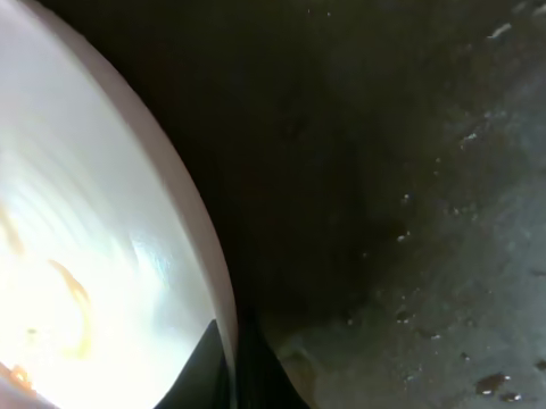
**Question:** depth check: point x=184, y=259 beyond point x=425, y=159?
**Answer:** Yes

**Question:** What's the depth to point x=484, y=374? Tell me briefly.
**Answer:** Around 8 cm.

**Question:** Determine whether point x=54, y=211 is positioned farther from the camera than point x=511, y=216.
**Answer:** Yes

**Question:** Check whether the distance from the camera to point x=54, y=86 is below 20 cm.
**Answer:** Yes

